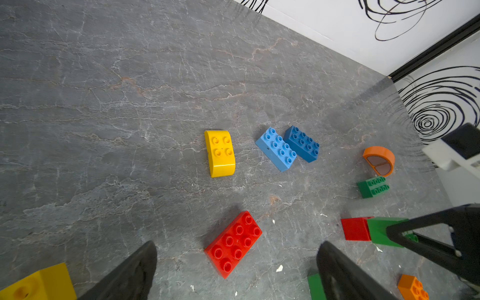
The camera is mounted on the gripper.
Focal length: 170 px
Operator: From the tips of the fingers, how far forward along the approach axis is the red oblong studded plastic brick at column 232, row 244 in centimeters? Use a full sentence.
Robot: Counting only the direction the gripper points, the red oblong studded plastic brick at column 232, row 244 is ahead of the jaw tips by 5.8 centimetres.
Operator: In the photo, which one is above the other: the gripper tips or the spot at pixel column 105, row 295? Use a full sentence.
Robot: In the photo, the gripper tips are above the spot at pixel column 105, row 295.
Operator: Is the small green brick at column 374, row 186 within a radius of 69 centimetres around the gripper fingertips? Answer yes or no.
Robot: yes
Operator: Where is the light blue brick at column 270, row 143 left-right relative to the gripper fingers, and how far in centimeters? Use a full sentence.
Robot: In the left-right direction, the light blue brick at column 270, row 143 is displaced from the claw by 5.1 centimetres right.
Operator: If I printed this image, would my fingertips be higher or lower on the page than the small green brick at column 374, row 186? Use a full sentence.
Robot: The fingertips are lower in the image.
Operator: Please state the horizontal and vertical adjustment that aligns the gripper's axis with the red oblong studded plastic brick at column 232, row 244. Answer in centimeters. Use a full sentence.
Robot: The alignment correction needed for the red oblong studded plastic brick at column 232, row 244 in the gripper's own frame is 0.6 centimetres left and 7.9 centimetres down.
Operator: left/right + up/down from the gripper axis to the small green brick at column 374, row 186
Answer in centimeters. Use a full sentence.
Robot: To line the gripper up with the small green brick at column 374, row 186 in its own frame, it should move 27.3 centimetres right and 12.1 centimetres down.
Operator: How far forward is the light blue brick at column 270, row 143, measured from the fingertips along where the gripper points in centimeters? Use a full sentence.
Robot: Along the gripper's pointing direction, the light blue brick at column 270, row 143 lies ahead of the fingertips by 17.8 centimetres.
